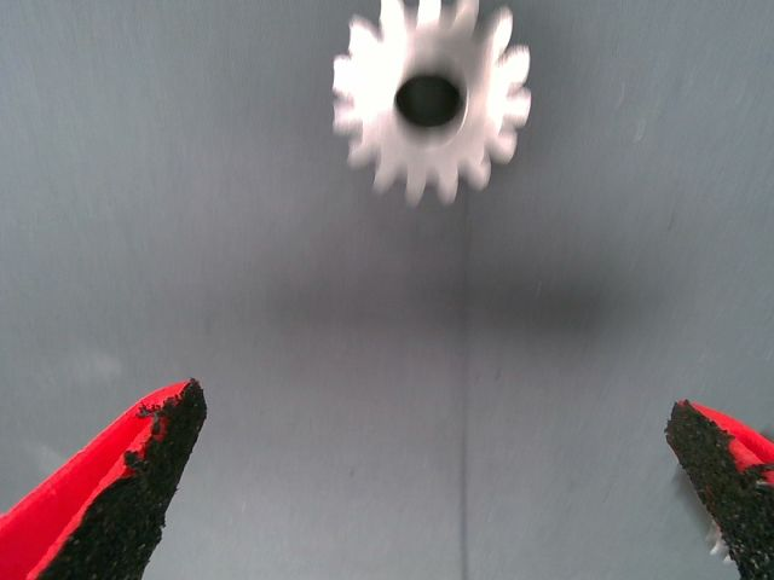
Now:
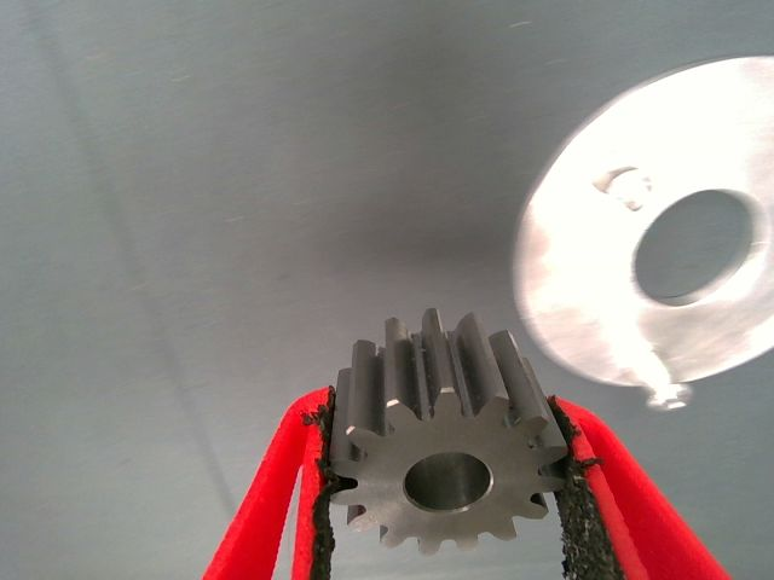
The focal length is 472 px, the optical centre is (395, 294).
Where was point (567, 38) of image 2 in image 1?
out of view
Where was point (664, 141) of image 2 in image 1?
out of view
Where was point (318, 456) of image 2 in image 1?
on the gripper
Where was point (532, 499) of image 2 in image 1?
on the gripper
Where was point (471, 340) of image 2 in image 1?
on the gripper
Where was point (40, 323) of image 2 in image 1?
[302, 279]
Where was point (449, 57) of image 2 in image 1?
out of view
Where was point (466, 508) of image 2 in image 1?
moved
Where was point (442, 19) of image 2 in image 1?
out of view
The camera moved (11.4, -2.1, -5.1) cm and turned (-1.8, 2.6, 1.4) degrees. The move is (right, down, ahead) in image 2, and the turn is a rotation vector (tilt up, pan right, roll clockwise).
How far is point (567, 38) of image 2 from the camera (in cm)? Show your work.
Match in image 1: out of view, so can't triangulate
Depth ≈ 15.1 cm
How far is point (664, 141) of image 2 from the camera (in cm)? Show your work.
Match in image 1: out of view, so can't triangulate
Depth ≈ 16.4 cm
